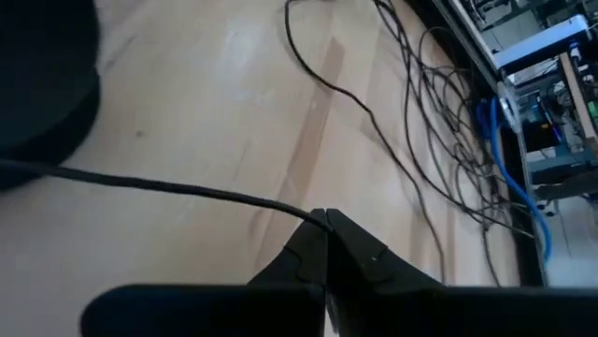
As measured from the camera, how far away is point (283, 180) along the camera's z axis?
15.1cm

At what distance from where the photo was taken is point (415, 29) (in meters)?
0.319

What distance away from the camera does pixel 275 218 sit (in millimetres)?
142

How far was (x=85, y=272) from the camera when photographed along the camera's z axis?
0.091 metres

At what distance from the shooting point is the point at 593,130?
227.3cm

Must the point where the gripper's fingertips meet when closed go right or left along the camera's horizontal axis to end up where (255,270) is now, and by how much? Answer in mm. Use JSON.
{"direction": "left", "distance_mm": 29}

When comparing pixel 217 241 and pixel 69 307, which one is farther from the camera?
pixel 217 241

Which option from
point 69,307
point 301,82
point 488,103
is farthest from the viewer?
point 488,103

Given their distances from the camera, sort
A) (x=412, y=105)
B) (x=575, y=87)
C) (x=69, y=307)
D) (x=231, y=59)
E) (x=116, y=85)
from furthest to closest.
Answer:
(x=575, y=87), (x=412, y=105), (x=231, y=59), (x=116, y=85), (x=69, y=307)

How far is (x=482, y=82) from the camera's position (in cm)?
37.5

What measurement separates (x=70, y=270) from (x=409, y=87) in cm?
27.0

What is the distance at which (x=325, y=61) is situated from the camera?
202mm

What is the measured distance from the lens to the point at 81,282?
90 millimetres

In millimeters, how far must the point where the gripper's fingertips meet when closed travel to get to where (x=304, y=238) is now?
36

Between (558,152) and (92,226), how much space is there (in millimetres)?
3525

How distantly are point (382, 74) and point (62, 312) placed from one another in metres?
0.242

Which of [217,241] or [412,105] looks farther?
[412,105]

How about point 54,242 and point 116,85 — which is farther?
point 116,85

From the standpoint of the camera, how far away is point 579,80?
251.1 cm

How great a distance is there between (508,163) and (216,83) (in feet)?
1.335

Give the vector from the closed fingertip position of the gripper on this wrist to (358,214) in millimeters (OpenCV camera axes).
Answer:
(26, 10, 72)

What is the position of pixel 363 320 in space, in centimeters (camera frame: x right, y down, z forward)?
(1.4, 3.3, 6.5)

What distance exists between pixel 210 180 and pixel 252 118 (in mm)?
40

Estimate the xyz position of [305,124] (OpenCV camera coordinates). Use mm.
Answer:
(4, -24, 172)

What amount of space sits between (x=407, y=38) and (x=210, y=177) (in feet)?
0.856

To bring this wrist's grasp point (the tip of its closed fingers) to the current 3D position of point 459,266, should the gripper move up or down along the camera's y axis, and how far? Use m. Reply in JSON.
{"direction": "down", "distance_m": 0.063}

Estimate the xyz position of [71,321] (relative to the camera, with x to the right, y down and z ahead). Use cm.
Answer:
(-6.5, 4.5, 8.7)
